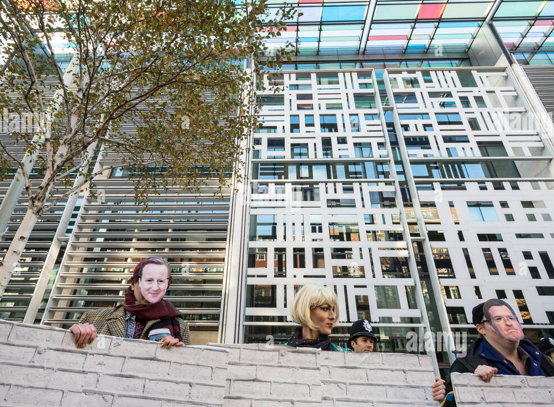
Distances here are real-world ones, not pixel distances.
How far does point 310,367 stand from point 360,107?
26.0ft

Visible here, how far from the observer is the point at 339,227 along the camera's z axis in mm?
6396

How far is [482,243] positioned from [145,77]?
6.75 m

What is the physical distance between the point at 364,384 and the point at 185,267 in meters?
4.71

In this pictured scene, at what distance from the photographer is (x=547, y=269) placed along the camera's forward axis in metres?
5.94

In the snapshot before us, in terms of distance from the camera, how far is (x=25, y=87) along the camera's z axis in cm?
819

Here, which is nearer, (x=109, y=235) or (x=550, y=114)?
(x=109, y=235)

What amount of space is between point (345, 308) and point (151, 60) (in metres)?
5.46

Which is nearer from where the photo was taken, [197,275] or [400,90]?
[197,275]

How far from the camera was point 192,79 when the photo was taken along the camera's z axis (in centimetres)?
514

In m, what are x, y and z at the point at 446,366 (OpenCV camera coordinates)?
(2.93, 2.84, 5.38)

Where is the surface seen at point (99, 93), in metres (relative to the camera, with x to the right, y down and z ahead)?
(-3.10, -1.91, 5.59)

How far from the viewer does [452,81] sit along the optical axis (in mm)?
9041

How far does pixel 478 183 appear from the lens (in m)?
7.03

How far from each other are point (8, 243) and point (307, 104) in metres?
7.68

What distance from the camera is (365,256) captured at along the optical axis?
236 inches

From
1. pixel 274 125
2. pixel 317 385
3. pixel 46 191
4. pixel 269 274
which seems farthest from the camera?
pixel 274 125

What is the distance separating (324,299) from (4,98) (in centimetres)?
606

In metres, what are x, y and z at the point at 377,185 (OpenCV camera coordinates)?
(2.20, -0.37, 7.02)

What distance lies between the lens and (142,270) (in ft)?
8.23

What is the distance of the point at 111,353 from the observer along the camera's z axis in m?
1.62

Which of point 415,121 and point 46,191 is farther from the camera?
point 415,121

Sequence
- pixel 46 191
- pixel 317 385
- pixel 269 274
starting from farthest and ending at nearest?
pixel 269 274 > pixel 46 191 > pixel 317 385
